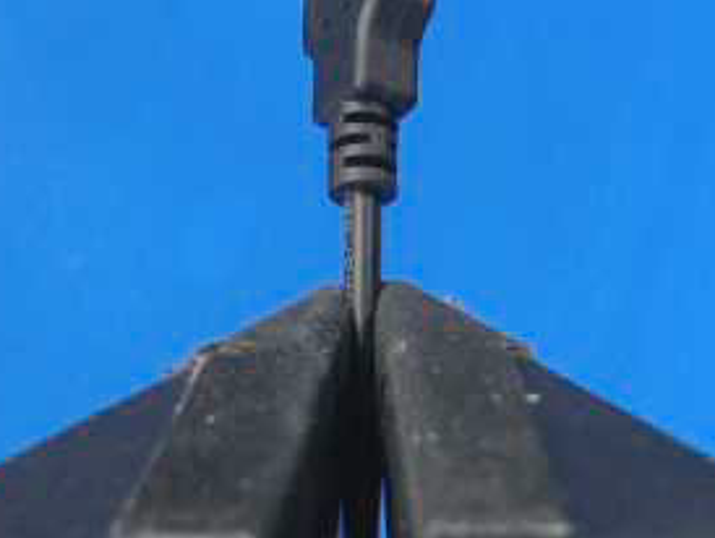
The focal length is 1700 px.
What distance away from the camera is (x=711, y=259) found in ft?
0.980

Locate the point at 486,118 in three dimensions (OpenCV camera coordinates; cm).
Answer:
(2.3, -2.7, 30.7)

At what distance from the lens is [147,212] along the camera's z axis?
29.3 cm

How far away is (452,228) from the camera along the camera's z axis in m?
0.297

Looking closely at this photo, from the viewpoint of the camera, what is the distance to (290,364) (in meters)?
0.130

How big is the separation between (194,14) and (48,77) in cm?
2.9

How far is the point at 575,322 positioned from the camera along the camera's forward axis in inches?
11.46

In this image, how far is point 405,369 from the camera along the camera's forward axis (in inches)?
4.89

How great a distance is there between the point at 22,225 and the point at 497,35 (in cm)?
9.4

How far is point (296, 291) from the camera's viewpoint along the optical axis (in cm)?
28.9

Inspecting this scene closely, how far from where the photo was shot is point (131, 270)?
0.946 ft

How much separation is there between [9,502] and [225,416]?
20 millimetres

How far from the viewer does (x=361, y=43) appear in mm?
157

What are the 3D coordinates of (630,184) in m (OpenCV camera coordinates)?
(0.049, -0.015, 0.304)

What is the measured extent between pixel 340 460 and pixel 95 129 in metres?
0.173

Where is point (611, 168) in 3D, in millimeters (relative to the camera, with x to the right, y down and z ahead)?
(46, -18, 305)
